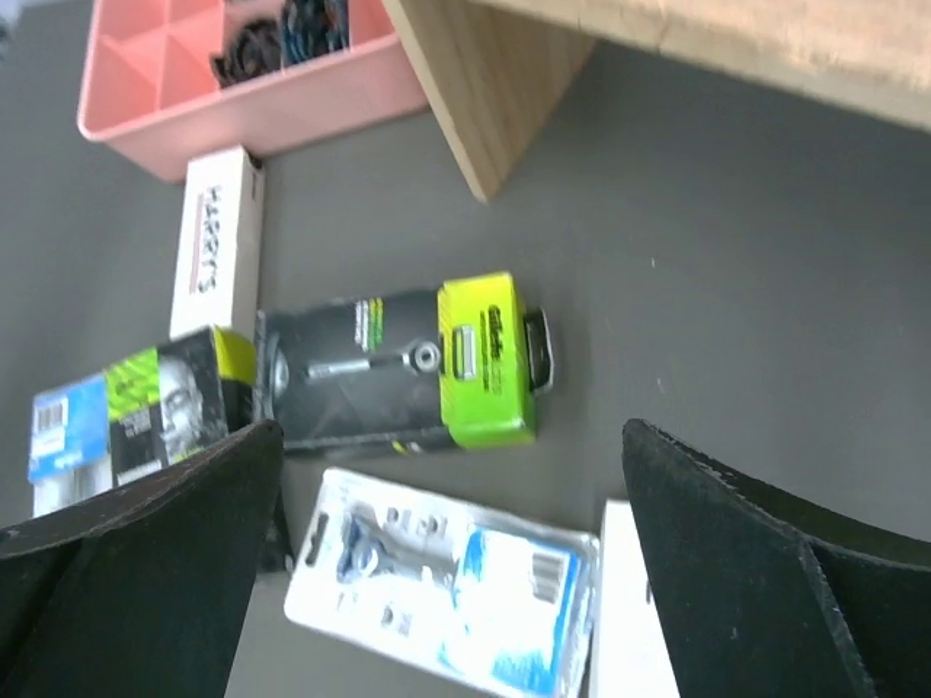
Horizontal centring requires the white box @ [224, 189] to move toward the right.
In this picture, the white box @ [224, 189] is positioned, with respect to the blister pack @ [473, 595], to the left.
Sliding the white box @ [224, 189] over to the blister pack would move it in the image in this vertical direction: down.
